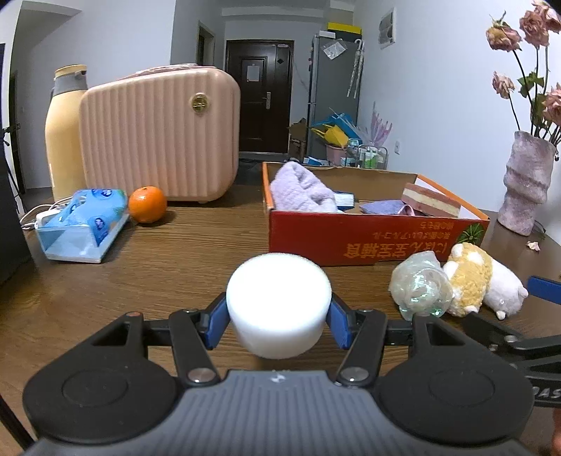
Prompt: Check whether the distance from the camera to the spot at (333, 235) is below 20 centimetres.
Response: no

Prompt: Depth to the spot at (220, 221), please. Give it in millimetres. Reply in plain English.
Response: In camera coordinates, the spot at (220, 221) has a depth of 398 millimetres.

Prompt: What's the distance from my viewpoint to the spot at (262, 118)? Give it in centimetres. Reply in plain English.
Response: The distance between the lens and the spot at (262, 118) is 439.3 centimetres.

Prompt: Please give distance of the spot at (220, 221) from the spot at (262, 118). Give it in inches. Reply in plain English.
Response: As the crow flies, the spot at (220, 221) to the spot at (262, 118) is 177.1 inches.

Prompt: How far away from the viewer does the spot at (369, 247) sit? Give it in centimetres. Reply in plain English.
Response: From the viewpoint of this photo, the spot at (369, 247) is 29.5 centimetres away.

